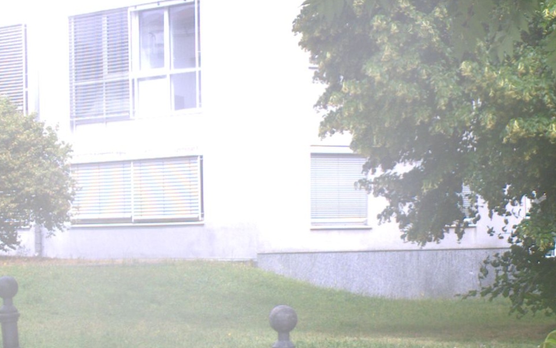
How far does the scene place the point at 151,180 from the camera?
4027 centimetres

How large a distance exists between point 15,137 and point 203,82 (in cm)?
569

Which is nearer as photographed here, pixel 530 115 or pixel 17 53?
pixel 530 115

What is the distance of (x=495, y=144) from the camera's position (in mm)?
23593

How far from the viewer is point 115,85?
1624 inches

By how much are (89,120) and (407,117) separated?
21.2 m

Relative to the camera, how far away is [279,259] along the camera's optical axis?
122ft

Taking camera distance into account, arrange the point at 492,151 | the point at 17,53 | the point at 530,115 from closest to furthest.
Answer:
the point at 530,115 → the point at 492,151 → the point at 17,53

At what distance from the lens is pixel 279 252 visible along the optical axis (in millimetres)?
37406

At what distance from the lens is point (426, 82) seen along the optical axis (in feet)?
69.5

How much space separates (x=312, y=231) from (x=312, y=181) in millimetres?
949

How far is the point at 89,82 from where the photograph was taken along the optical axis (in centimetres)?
4198

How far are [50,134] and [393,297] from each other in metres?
7.42

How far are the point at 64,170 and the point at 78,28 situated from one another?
5.87 metres

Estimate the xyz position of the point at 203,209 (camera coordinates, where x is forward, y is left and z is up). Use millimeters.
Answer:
(38960, 1454, -681)

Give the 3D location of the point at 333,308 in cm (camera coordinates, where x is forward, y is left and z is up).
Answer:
(3119, -86, -209)

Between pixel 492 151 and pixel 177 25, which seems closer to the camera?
pixel 492 151

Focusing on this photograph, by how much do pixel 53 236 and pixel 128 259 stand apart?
18.9ft

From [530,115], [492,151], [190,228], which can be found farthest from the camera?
[190,228]

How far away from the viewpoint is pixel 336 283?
38.1m

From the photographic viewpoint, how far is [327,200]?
125 ft

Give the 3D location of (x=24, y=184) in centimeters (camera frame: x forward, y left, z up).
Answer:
(3692, 472, -19)
